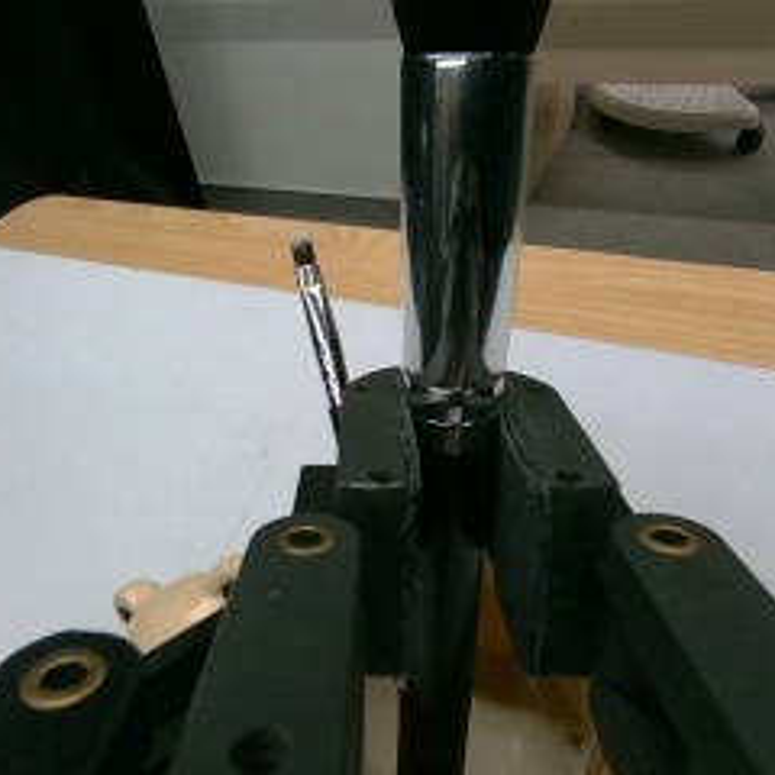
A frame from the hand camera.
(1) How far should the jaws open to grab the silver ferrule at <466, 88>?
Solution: 13 millimetres
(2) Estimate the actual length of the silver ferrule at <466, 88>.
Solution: 42 millimetres
